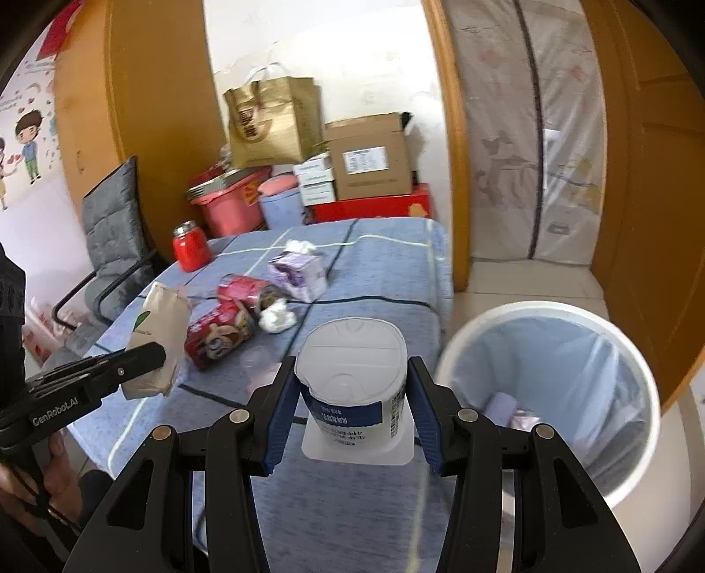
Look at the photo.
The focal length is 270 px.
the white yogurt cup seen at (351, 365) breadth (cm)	4.1
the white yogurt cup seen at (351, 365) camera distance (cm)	10.6
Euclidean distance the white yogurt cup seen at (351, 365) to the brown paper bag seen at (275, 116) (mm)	867
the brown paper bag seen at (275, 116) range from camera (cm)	69.4
